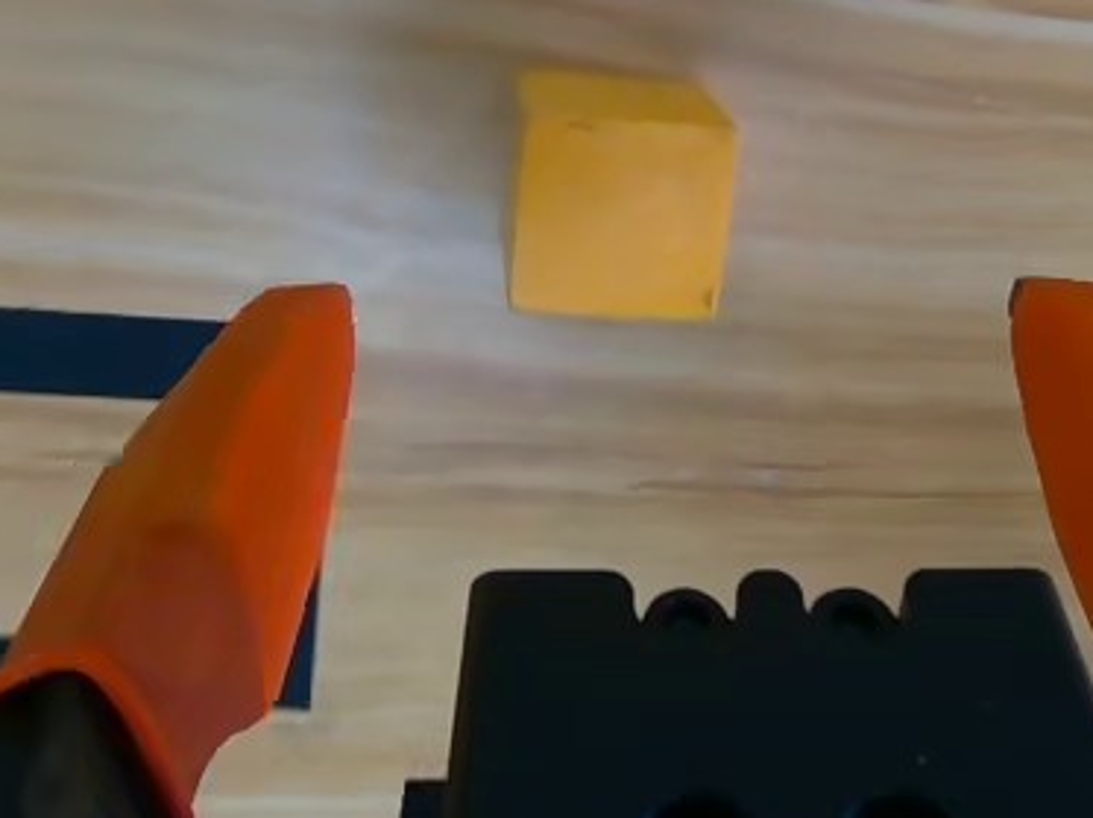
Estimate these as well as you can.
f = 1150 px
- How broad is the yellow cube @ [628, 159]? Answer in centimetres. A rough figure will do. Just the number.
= 4
